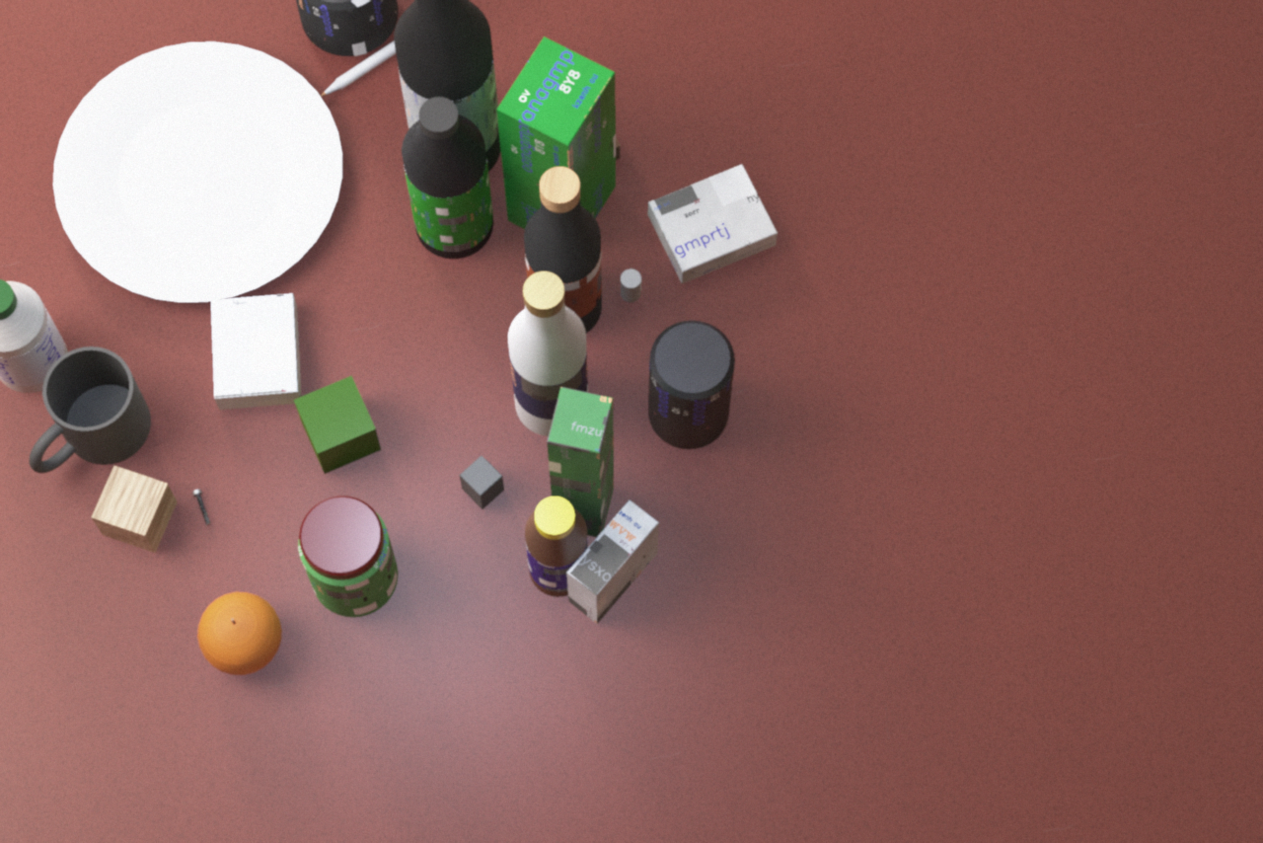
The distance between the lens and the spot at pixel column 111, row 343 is 6.8 feet.
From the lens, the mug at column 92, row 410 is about 6.7 feet away.
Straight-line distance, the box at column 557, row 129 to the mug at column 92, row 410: 1.5 feet.
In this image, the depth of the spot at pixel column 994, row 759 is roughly 6.4 feet.
